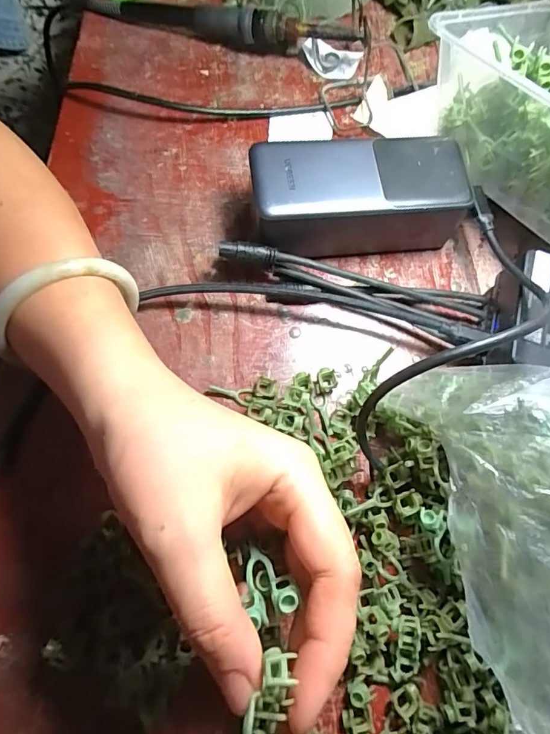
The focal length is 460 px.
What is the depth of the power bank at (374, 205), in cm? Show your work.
Endpoints: (253, 201), (472, 193)
Physical size ≈ 13.6 cm
Size in pixels = sqrt((472 - 253)^2 + (201 - 193)^2) = 219 px
Depth = focal length * physical size / size in pixels = 460 * 13.6 / 219 = 28.6 cm
